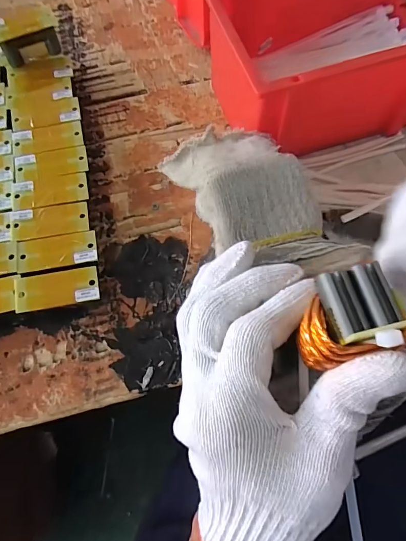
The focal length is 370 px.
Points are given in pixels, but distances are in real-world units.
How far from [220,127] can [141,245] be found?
173 millimetres

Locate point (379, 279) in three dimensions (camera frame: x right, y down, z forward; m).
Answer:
(0.080, 0.004, 0.169)

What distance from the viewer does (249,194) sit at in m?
0.27

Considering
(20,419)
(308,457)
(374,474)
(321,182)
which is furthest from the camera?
(374,474)

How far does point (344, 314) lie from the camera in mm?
164

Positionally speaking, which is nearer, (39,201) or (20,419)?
(20,419)

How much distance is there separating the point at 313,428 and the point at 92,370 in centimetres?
22.3

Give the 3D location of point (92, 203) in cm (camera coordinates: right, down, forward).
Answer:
(-11.5, -7.0, 39.0)

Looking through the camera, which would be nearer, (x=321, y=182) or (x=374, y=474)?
(x=321, y=182)

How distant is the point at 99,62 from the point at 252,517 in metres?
0.51

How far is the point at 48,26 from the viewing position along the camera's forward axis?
1.349 feet

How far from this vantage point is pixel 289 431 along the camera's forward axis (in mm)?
174

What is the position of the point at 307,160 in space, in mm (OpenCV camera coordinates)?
(116, -122, 416)

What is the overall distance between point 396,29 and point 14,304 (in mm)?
487

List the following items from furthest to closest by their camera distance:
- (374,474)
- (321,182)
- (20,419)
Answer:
(374,474), (321,182), (20,419)

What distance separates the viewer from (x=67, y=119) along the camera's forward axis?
0.39 metres

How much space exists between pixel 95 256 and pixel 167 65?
28.4 cm

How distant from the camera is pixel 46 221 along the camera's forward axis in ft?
1.15

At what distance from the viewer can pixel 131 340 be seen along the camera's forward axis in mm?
343

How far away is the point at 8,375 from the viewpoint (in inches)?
13.09

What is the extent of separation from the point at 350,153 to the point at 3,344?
40.8 centimetres

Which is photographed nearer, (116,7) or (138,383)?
(138,383)

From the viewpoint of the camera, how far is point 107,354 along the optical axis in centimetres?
33.9
